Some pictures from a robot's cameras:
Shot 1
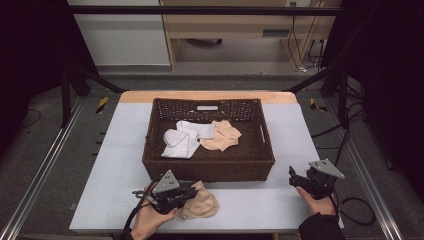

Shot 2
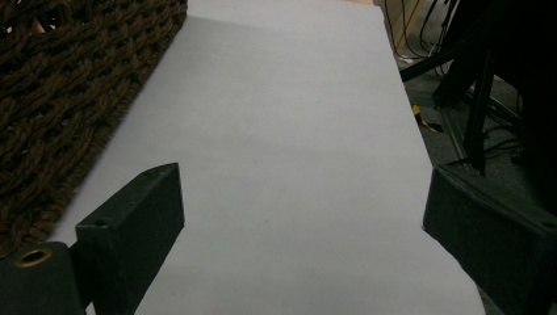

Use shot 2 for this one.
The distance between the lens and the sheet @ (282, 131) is 20.4 cm.
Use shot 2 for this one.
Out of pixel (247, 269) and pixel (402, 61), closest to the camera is pixel (247, 269).
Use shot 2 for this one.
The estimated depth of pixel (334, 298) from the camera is 13.4 cm.
